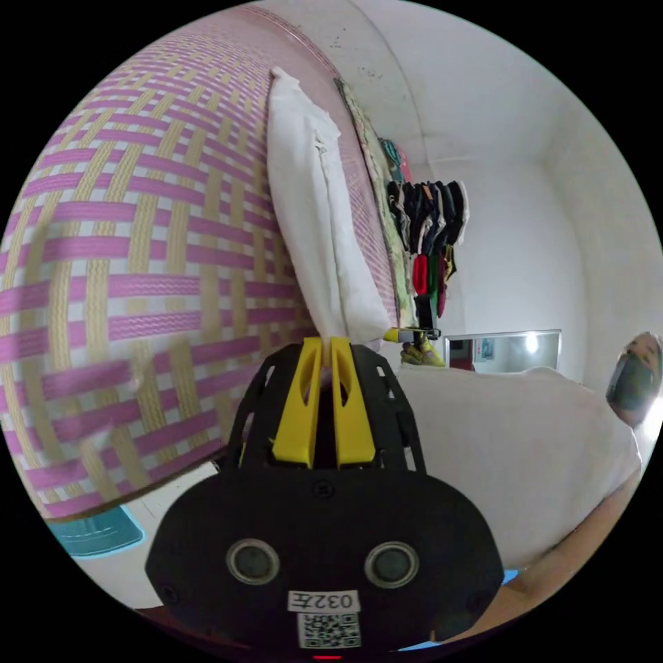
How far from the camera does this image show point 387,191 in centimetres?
82.6

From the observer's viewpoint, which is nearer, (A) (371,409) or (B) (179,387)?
(A) (371,409)

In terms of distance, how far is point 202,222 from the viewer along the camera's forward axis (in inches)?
4.67

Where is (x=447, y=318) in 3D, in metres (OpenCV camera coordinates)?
(1.274, -0.212, 1.932)

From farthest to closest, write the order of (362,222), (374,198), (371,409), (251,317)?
1. (374,198)
2. (362,222)
3. (251,317)
4. (371,409)

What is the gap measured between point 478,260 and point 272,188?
227.8 centimetres

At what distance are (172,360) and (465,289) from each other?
233.1 centimetres

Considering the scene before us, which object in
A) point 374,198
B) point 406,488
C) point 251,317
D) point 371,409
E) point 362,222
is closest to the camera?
point 406,488

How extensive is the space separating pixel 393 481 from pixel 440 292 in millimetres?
967

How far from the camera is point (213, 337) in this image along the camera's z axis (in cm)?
13.3

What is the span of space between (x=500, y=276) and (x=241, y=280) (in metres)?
2.366

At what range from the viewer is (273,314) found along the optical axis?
19.3 centimetres

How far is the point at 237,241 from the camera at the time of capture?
0.151 meters

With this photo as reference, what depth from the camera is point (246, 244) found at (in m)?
0.161

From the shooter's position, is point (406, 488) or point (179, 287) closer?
point (406, 488)

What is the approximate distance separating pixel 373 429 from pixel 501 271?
238.1 cm

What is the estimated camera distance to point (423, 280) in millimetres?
839

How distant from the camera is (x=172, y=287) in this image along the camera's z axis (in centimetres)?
10.2

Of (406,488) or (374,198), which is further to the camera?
(374,198)

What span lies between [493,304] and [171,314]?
7.830ft

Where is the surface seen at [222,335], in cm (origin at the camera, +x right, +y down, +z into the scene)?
(-8.8, -0.2, 13.9)

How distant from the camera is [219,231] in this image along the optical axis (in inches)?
5.26

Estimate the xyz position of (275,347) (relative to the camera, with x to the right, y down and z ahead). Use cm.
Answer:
(-5.9, 1.0, 19.4)
